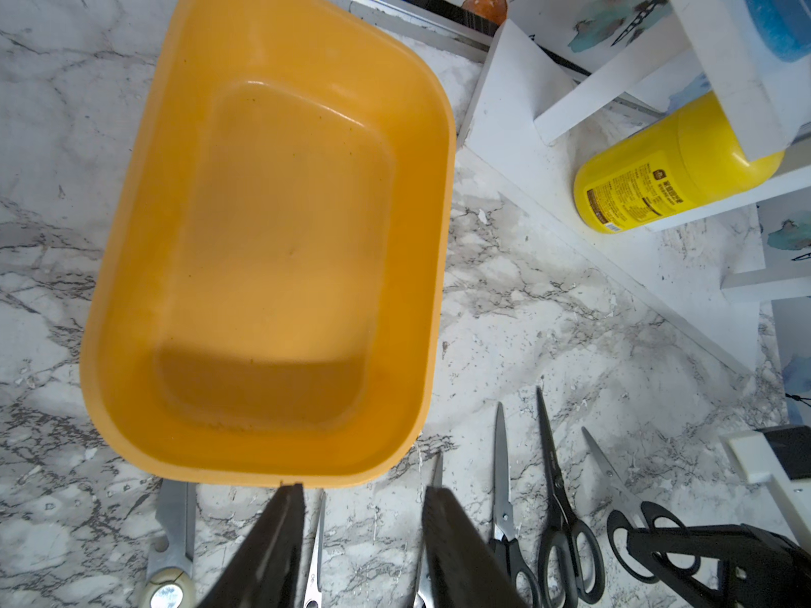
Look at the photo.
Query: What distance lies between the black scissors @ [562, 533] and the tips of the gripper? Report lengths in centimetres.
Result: 29.0 centimetres.
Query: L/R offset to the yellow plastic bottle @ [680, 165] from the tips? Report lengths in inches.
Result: 9.3 inches right.
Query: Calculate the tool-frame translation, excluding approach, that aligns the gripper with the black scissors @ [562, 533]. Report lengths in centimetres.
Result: 17.2 centimetres right, 20.4 centimetres down.
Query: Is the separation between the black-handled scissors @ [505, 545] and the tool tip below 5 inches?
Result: Nope.
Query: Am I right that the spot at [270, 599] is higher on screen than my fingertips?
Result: Nope.
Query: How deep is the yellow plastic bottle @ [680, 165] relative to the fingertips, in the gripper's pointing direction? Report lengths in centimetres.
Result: 20.5 centimetres.
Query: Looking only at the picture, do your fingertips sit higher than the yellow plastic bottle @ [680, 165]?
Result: Nope.
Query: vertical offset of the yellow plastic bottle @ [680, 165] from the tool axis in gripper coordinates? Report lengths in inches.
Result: 2.5 inches up.
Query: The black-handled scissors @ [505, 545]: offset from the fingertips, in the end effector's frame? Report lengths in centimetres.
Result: 11.6 centimetres right, 19.7 centimetres down, 10.2 centimetres forward.
